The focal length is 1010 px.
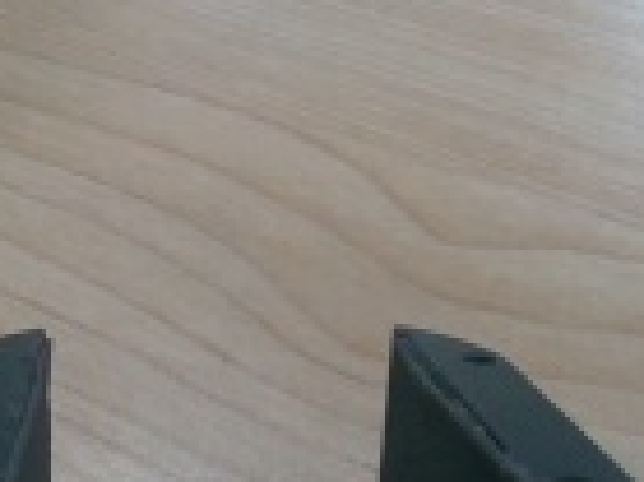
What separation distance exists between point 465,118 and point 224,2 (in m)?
0.052

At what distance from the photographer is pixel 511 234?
16.3 cm

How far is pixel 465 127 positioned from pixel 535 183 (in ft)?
0.052

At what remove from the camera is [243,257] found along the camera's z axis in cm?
15.6

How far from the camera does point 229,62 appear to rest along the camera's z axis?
18.6 centimetres

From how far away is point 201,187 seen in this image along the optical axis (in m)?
0.165

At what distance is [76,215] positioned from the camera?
6.27 inches

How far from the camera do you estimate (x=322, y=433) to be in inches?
5.39

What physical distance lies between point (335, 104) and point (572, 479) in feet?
0.367

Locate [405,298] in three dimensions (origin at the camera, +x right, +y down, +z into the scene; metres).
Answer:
(0.012, 0.009, 0.153)

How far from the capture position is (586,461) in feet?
0.264

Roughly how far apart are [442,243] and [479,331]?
17 mm

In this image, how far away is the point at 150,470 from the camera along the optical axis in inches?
5.13

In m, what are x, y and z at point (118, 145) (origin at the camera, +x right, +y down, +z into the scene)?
(-0.035, -0.016, 0.170)

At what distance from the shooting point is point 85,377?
139 millimetres

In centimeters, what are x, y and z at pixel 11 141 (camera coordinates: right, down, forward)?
(-5.3, -1.7, 16.9)
